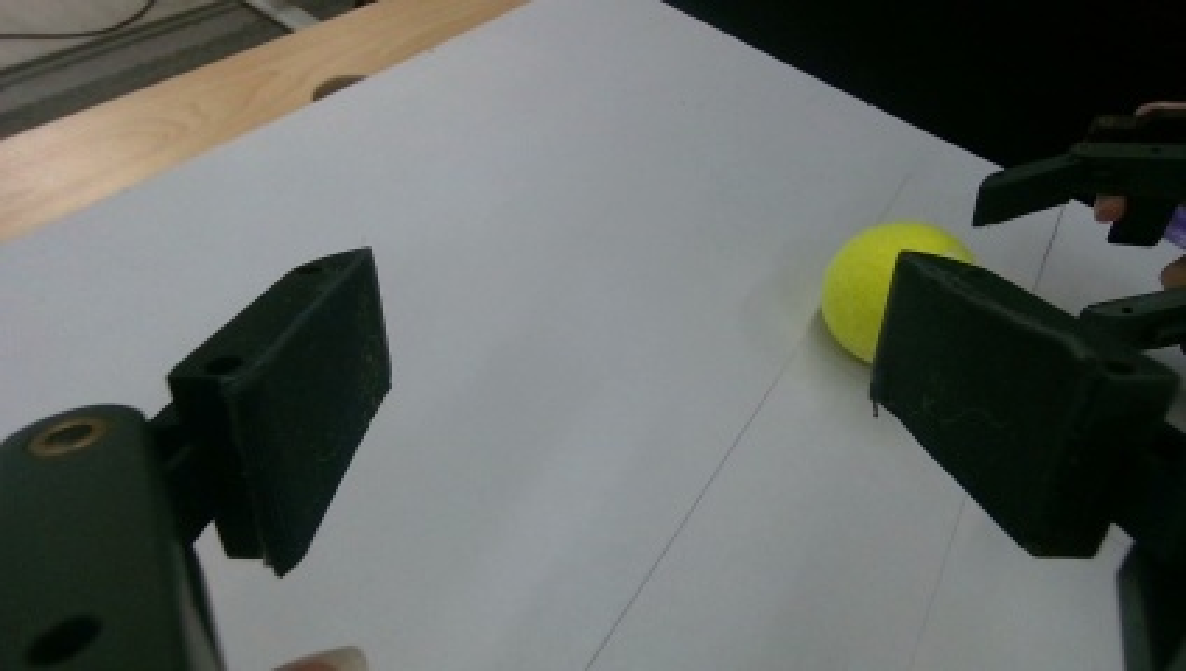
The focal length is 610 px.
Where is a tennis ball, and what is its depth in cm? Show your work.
Location: (857, 272)
Edges: (830, 328), (935, 227)
Size in the image = √((935 − 830)² + (328 − 227)²) = 146 px
Actual size ≈ 6.2 cm
Distance from the camera = focal length × actual size ÷ size in the image = 610 × 6.2 ÷ 146 = 25.9 cm
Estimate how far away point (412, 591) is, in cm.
20.4
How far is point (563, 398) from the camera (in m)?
0.26
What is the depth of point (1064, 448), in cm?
6.4
